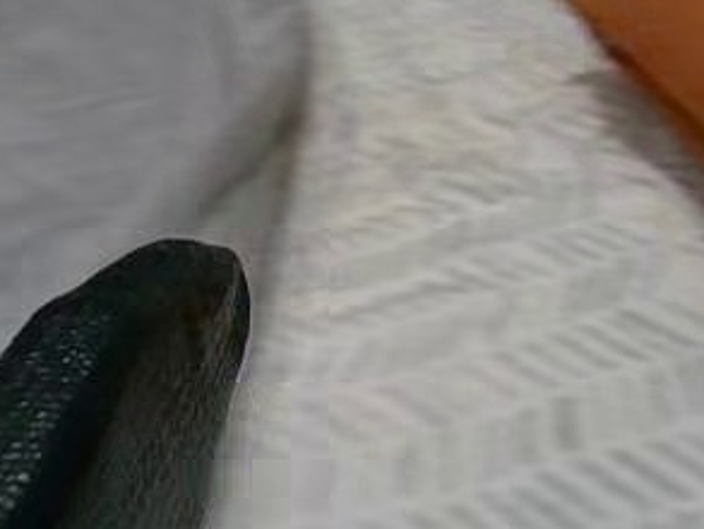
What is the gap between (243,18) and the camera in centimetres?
71.9

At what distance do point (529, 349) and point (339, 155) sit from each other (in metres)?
0.209

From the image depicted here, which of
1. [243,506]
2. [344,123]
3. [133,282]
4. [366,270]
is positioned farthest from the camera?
[344,123]

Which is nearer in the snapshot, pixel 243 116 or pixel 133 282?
pixel 133 282

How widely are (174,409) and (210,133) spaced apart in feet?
1.533

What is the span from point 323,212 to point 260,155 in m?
0.050

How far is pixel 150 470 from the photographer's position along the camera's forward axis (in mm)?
79

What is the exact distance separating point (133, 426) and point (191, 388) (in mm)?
15

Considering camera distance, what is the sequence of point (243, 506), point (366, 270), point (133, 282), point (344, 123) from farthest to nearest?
point (344, 123)
point (366, 270)
point (243, 506)
point (133, 282)

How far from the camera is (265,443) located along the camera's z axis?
1.500 feet

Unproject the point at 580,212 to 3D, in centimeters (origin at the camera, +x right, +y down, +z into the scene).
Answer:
(13.0, -2.9, 54.5)

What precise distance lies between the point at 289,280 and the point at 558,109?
215 mm

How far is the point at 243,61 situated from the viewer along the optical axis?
2.190 feet

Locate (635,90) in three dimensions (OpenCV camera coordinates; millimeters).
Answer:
(188, -115, 623)

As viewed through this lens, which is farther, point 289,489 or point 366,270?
point 366,270

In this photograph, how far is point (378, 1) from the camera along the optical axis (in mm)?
763

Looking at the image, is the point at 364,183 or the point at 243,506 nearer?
the point at 243,506

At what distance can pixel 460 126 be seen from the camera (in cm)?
62.7

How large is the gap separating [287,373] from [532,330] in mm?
122

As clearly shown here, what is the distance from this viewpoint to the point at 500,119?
0.626 meters

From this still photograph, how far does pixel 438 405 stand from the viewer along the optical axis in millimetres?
461

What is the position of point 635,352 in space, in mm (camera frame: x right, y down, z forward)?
(138, 43, 466)

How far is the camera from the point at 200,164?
0.525 metres
